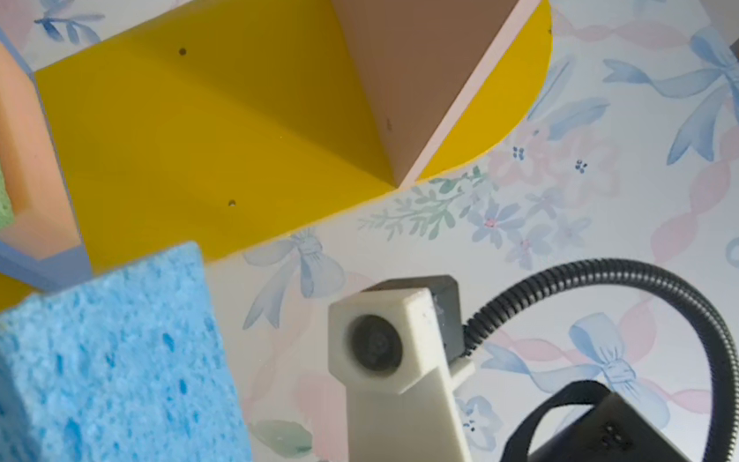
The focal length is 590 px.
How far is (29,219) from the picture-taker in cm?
26.8

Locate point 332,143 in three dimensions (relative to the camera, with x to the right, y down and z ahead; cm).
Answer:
(-3.4, -6.2, 50.1)

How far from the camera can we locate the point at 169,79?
0.494m

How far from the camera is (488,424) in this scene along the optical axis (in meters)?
0.793

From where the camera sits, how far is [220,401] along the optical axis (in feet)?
0.462

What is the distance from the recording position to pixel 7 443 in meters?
0.079

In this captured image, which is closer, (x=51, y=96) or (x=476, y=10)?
(x=476, y=10)

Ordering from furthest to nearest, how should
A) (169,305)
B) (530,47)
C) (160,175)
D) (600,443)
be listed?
(530,47) → (160,175) → (600,443) → (169,305)

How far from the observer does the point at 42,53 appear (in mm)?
726

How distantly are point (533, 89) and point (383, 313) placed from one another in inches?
13.80

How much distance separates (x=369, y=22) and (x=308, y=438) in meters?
0.497

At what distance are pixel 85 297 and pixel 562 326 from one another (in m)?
0.794

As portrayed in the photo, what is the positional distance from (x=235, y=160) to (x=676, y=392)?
0.611m

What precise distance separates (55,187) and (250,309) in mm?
526

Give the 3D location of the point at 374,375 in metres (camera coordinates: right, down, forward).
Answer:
(0.001, 0.048, 0.216)

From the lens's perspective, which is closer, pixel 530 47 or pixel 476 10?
pixel 476 10

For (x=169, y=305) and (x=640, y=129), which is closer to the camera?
(x=169, y=305)

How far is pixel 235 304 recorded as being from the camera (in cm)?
81.7

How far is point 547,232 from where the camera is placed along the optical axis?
880mm

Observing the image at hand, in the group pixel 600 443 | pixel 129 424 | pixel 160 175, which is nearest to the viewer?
pixel 129 424

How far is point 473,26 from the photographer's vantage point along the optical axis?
1.077ft

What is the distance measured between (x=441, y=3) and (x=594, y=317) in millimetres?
582

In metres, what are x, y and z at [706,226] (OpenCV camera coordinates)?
(0.380, 0.009, 0.895)
